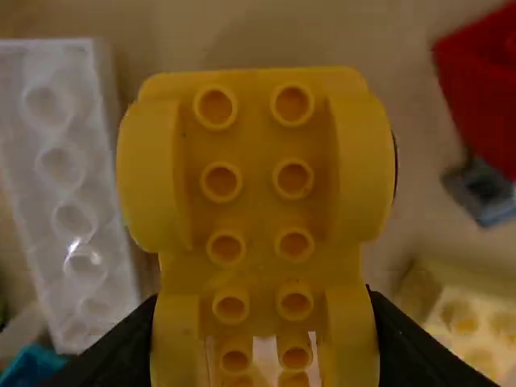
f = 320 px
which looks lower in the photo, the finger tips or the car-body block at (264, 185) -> The finger tips
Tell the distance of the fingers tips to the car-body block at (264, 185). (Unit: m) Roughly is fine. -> 0.04m
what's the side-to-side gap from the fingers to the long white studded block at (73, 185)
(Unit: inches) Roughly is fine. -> Left: 2in
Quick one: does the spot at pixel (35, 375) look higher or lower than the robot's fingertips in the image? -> Lower
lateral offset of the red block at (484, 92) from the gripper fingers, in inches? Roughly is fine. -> Right: 2in
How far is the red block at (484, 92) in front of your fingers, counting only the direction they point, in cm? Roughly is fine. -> 1cm
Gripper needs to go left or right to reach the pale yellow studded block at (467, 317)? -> Right
